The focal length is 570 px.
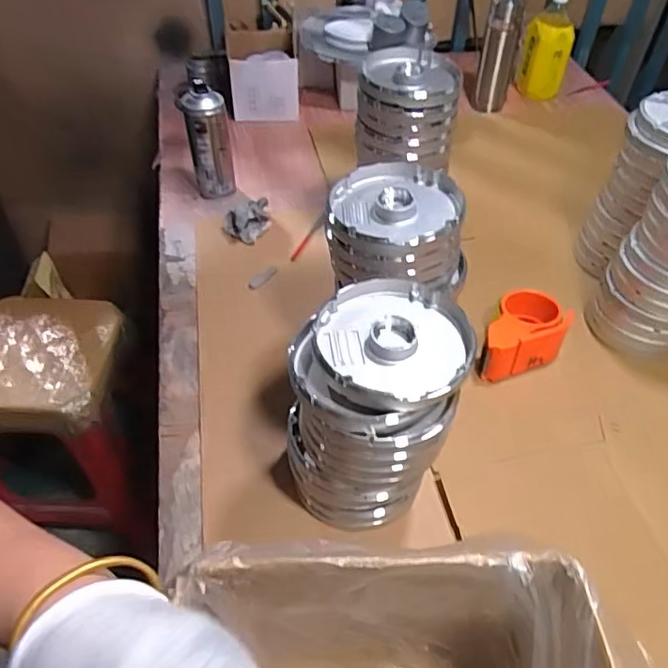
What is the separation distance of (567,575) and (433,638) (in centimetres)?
14.2

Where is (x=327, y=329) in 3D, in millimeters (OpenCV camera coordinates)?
(-5, -3, 502)

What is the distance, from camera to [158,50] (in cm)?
122.2

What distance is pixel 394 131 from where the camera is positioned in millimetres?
759

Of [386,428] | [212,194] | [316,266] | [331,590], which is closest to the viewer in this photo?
[331,590]

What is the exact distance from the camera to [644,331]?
2.273 ft

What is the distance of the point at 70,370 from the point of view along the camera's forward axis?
3.214ft

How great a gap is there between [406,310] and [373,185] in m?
0.158

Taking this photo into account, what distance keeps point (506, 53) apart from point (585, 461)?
854 millimetres

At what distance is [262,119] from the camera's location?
3.670 ft

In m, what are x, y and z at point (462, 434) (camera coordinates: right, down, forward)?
(0.149, 0.116, 0.644)

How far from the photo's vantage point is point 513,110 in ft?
4.118

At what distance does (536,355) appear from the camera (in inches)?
27.44

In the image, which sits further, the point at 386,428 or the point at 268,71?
the point at 268,71

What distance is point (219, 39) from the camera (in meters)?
1.218

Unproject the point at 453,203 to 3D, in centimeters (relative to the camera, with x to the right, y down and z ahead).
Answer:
(11.9, -12.8, 57.0)

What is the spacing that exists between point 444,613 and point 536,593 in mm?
89

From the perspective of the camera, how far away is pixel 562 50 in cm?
117.7

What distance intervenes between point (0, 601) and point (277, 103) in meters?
1.007

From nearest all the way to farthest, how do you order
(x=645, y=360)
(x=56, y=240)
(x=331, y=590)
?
(x=331, y=590) < (x=645, y=360) < (x=56, y=240)

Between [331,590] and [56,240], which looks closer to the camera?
[331,590]

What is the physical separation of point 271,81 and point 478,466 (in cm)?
79.2

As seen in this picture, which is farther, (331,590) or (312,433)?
(312,433)
